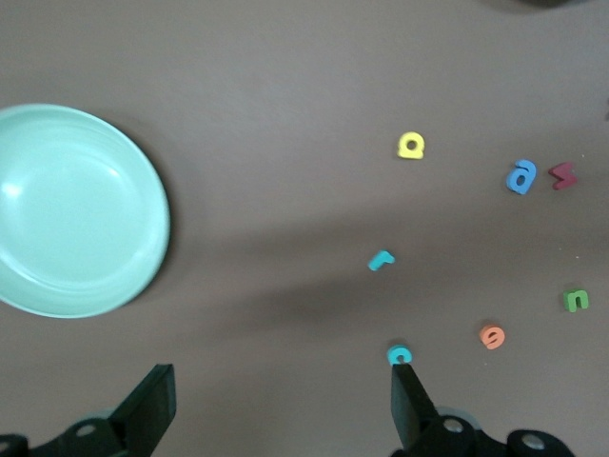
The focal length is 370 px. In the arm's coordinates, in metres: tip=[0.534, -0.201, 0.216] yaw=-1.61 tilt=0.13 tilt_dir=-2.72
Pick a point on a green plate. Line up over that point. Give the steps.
Green plate: at (86, 208)
Going straight down, the gripper lands at: (284, 248)
Offset right in the picture ≈ -0.191 m
Offset up in the picture ≈ 0.050 m
Picture right, in the arm's axes = (cos(yaw), sin(yaw)) = (cos(-1.61), sin(-1.61)) = (-0.039, -0.999)
Picture up, in the arm's axes = (-sin(yaw), cos(yaw)) = (0.999, -0.039)
Move = offset right × picture right + offset up × picture up = -0.191 × (-0.039, -0.999) + 0.050 × (0.999, -0.039) = (0.057, 0.189) m
Target = tip + move = (0.534, -0.201) + (0.057, 0.189) = (0.591, -0.012) m
Distance to move = √(0.057² + 0.189²) = 0.197 m
Already lined up (within 0.02 m)? 0.197 ≥ 0.02, so no
